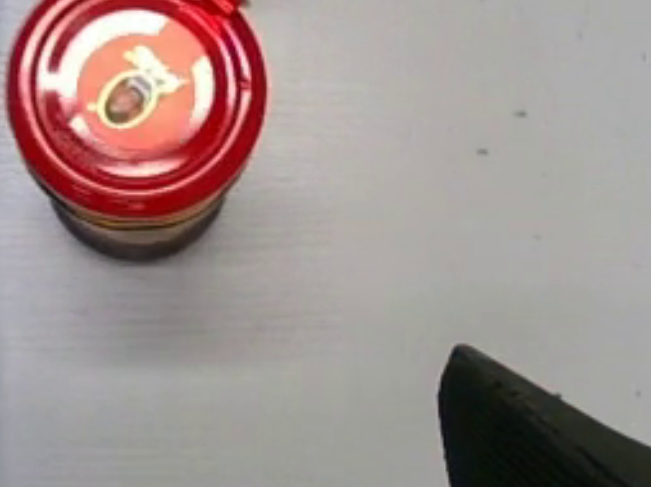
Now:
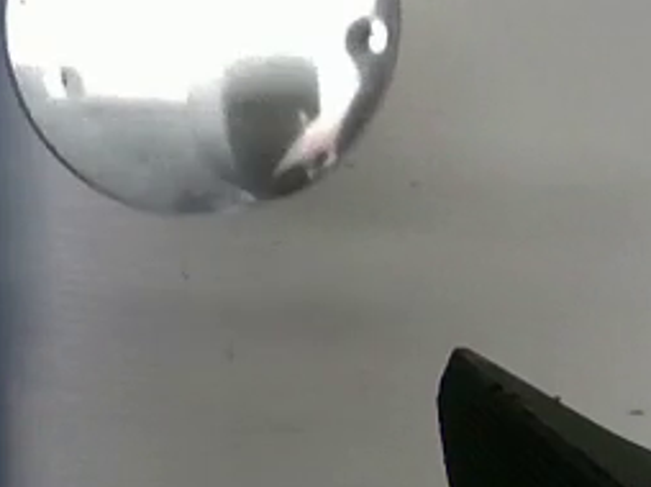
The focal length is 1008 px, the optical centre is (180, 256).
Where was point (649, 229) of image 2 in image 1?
[466, 6]
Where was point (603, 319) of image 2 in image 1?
[443, 76]
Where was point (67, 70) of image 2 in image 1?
out of view
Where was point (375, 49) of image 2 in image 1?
out of view
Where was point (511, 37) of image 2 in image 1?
out of view
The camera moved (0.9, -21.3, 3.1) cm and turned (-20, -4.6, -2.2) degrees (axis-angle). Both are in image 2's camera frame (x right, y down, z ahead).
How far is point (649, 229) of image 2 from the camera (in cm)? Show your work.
Same point in image 1: (466, 6)
Lens distortion: small
Corrected for the turn = (466, 6) rotated by (20, 4.6, 2.2) degrees = (633, -421)
Parallax in y = -421 - 229 = -650 px
Pixels from centre = -421 - 256 = -677 px
Depth = (focal length × move down - pixels from centre × move ahead) / parallax = (1008 × (-21.3) - (-677) × 3.1) / (-650) = (-21470.4 - (-2098.7)) / (-650) = -19371.7 / (-650) = 29.8 cm
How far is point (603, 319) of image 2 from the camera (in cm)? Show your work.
Same point in image 1: (443, 76)
Lens distortion: small
Corrected for the turn = (443, 76) rotated by (20, 4.6, 2.2) degrees = (591, -326)
Parallax in y = -326 - 319 = -645 px
Pixels from centre = -326 - 256 = -582 px
Depth = (focal length × move down - pixels from centre × move ahead) / parallax = (1008 × (-21.3) - (-582) × 3.1) / (-645) = (-21470.4 - (-1804.2)) / (-645) = -19666.2 / (-645) = 30.5 cm
